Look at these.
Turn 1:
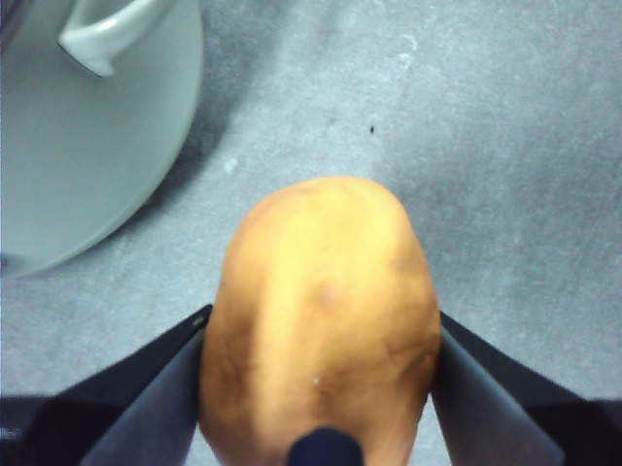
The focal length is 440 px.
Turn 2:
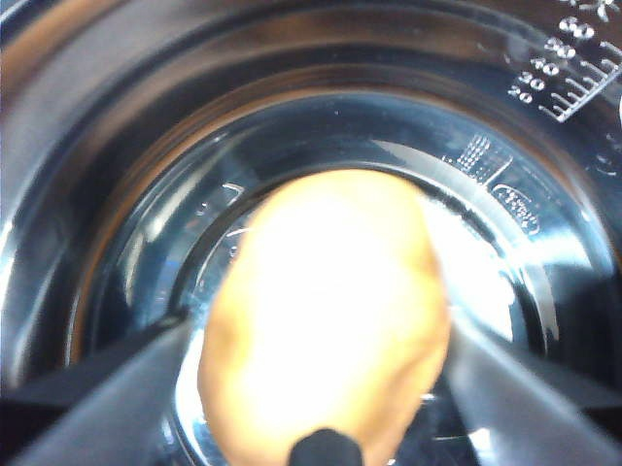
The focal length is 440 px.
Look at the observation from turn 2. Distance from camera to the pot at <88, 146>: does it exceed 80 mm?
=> yes
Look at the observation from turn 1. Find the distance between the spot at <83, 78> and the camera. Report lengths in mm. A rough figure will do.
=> 163
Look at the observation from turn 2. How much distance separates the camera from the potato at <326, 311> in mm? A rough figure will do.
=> 88
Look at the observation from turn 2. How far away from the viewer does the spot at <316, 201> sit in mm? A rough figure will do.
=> 99
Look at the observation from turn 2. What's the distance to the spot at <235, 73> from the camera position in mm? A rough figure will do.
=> 126
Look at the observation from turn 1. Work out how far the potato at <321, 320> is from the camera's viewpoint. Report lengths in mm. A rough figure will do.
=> 85
